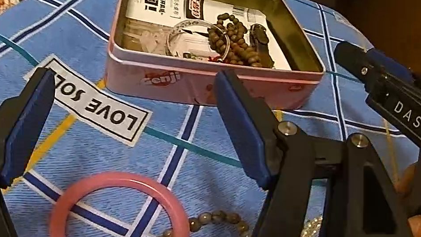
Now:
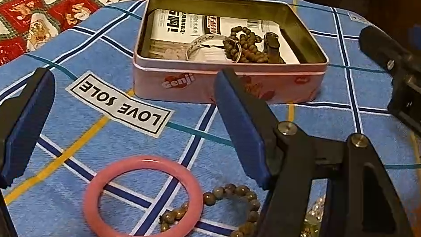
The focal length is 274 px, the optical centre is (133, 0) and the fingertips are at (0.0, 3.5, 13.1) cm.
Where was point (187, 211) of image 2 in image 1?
out of view
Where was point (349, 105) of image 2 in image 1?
[335, 117]
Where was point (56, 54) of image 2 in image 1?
[14, 29]
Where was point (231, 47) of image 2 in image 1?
[218, 38]
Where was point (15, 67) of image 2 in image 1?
out of view
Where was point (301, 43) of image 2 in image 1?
[288, 40]
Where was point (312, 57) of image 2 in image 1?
[300, 57]
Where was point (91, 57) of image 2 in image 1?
[56, 36]
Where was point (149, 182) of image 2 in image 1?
[124, 204]
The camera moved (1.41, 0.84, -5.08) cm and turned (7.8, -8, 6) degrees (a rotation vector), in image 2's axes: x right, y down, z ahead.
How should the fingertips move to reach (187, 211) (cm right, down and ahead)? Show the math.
In image 1: out of view, so can't triangulate
Depth ≈ 12.9 cm
Right of the camera ≈ 3.3 cm
Down from the camera ≈ 13.0 cm
From the fingertips = (right, down, depth) - fingertips = (3.3, 13.0, 12.9) - (0.0, 3.5, 13.1) = (3.3, 9.5, -0.2) cm
Between the fingers? no
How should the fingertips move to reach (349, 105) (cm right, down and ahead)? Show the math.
In image 1: (335, 117)
Lens distortion: too large to triangulate
Depth ≈ 20.4 cm
Right of the camera ≈ 22.8 cm
Down from the camera ≈ 11.1 cm
From the fingertips = (right, down, depth) - fingertips = (22.8, 11.1, 20.4) - (0.0, 3.5, 13.1) = (22.8, 7.6, 7.3) cm
Between the fingers? no
